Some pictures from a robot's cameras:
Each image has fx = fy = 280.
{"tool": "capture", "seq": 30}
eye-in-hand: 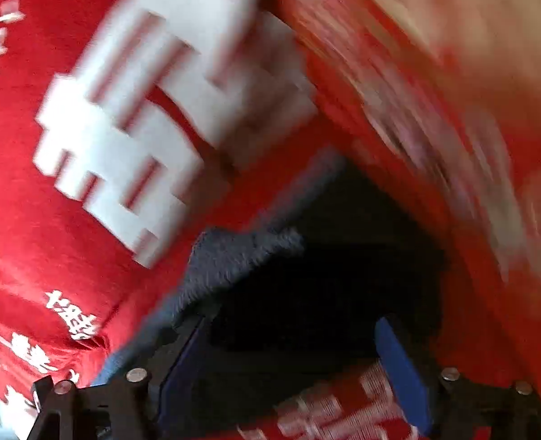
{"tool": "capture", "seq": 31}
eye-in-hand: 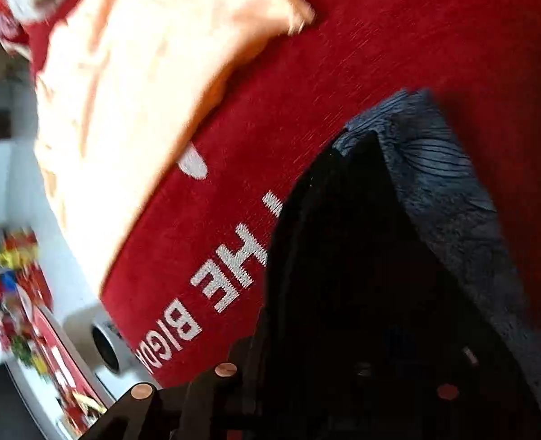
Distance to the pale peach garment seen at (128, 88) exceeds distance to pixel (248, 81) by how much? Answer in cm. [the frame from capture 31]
~3.4 cm
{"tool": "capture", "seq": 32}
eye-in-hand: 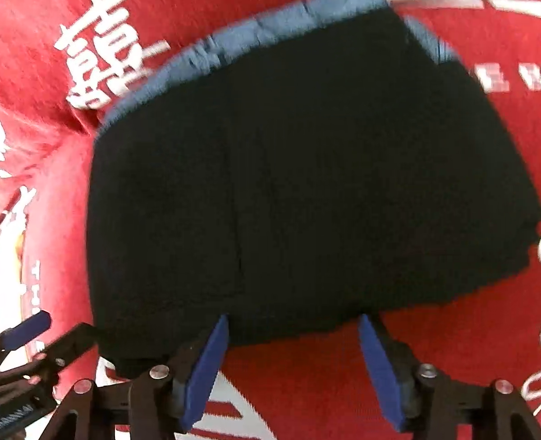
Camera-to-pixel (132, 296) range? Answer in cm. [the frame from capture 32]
~15.0 cm
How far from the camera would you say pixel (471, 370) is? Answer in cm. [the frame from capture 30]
~12.7 cm
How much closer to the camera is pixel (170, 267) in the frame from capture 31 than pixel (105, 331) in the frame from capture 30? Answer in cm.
30.8 cm
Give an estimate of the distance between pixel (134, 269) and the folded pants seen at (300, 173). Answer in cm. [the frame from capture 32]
~11.1 cm
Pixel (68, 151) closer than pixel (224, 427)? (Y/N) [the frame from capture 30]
N
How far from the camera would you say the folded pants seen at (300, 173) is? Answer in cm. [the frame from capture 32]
~13.2 cm
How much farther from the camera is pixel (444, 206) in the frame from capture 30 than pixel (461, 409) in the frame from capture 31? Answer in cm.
10.1 cm
